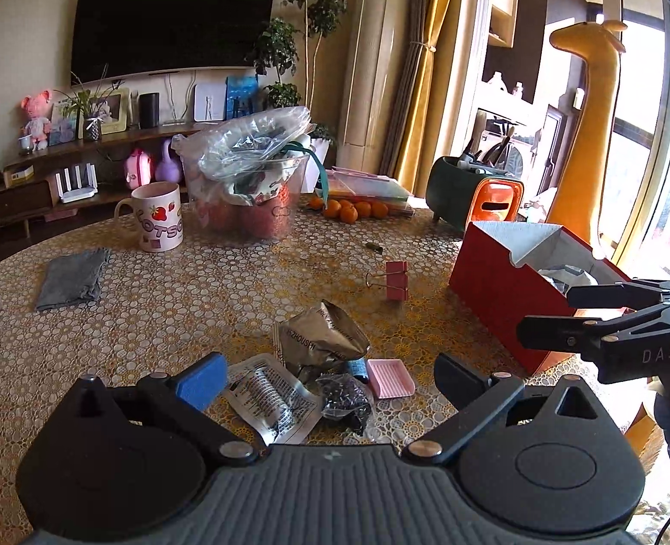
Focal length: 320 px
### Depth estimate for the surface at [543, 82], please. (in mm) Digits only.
1739

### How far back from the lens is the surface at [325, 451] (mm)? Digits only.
59

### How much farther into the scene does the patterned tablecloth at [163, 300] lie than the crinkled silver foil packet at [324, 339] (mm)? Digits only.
79

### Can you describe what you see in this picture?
I see my black gripper over a table with a patterned cover, holding wrappers, a mug, a red box, small orange fruits and other household items, with a television on the wall behind.

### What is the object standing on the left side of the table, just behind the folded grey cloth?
A mug with red decorations

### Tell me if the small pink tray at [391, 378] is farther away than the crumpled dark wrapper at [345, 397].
yep

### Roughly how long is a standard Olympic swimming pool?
A standard Olympic swimming pool is 50 metres long.

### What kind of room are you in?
A living room

